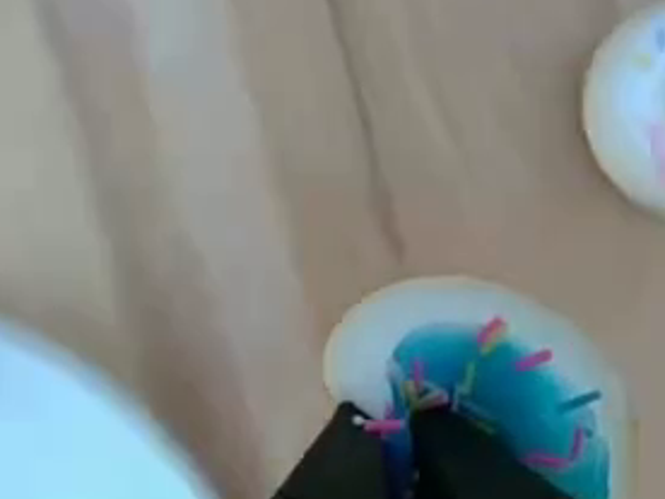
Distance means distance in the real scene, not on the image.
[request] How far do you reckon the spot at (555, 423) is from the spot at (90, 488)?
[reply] 12.9 centimetres
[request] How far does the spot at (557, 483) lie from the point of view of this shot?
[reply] 10.2 centimetres
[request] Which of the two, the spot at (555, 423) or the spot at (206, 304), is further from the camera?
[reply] the spot at (206, 304)
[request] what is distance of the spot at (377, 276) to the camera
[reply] 20.2 centimetres
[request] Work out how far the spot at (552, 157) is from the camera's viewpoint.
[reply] 20.2 centimetres
